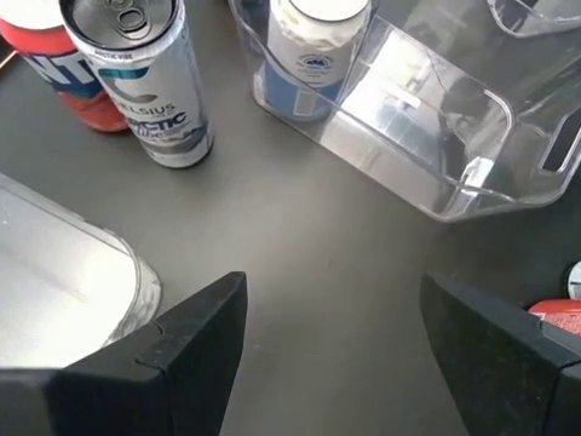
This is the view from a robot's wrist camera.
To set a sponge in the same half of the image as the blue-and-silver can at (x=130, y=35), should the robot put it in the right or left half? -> left
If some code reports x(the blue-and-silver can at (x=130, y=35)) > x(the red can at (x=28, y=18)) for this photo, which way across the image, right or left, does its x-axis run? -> right
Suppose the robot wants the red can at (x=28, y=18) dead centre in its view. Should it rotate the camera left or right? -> left
